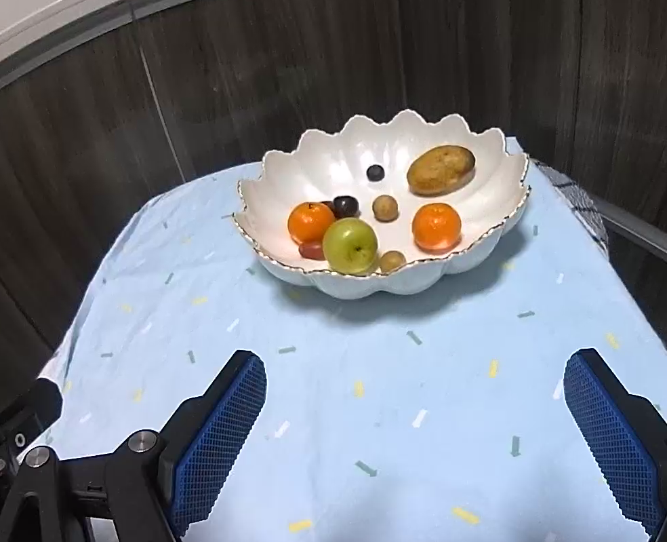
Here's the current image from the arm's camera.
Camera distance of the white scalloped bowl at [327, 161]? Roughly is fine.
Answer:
49 cm.
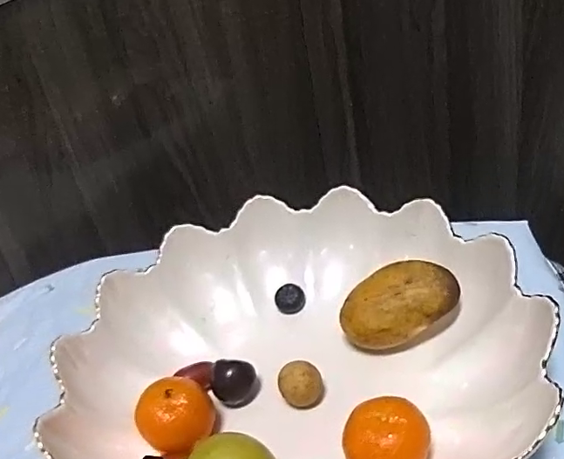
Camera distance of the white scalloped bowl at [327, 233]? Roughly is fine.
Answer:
38 cm.
